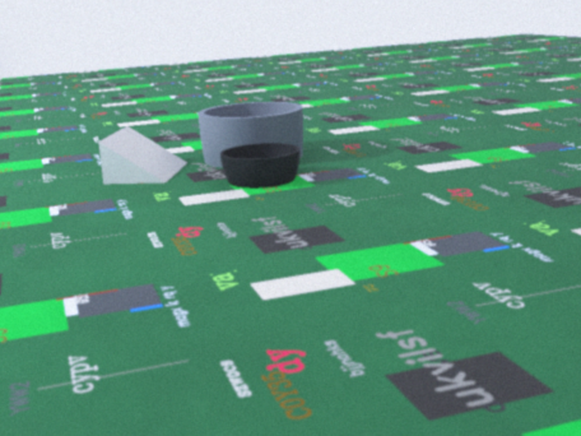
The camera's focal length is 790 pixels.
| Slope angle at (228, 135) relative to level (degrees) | 88 degrees |
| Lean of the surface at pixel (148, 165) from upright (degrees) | 57 degrees |
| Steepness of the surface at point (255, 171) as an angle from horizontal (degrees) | 80 degrees |
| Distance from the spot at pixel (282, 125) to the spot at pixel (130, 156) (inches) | 4.1 inches |
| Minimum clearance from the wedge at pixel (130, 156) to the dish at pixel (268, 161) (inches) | 1.6 inches |
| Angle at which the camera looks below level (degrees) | 16 degrees |
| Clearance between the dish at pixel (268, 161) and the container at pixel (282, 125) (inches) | 0.4 inches |
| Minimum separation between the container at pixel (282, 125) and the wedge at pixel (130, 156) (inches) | 0.5 inches |
